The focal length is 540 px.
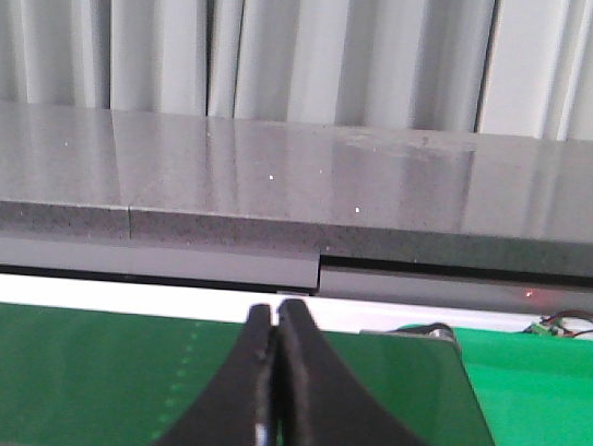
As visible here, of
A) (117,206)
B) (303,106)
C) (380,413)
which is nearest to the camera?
(380,413)

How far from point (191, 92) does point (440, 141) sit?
54.5 cm

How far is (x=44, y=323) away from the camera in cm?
42.6

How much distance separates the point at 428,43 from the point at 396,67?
3.17 inches

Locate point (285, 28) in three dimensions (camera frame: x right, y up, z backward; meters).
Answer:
(-0.024, 0.424, -1.160)

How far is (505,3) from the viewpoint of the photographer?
110.3 centimetres

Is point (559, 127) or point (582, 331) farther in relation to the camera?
point (559, 127)

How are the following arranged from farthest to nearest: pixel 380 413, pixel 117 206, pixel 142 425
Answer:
pixel 117 206, pixel 142 425, pixel 380 413

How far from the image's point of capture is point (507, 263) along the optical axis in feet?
1.996

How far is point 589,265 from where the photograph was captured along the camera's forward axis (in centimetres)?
60.4

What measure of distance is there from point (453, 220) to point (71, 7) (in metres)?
0.960

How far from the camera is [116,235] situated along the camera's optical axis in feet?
2.029

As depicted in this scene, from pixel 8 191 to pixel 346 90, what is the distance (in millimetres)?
765

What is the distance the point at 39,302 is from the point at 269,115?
750 mm

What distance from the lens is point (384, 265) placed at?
0.641 m

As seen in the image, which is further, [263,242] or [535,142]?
[535,142]

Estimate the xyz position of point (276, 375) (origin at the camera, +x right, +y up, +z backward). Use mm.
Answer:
(-3, -25, -89)

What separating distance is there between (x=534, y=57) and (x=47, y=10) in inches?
41.04

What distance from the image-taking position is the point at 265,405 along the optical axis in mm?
77

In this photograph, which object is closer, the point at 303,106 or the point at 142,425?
the point at 142,425

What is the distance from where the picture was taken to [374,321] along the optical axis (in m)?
0.602

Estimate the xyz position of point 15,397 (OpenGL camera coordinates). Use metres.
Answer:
(-0.180, -0.111, -0.345)

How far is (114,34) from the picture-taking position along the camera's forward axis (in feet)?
3.747
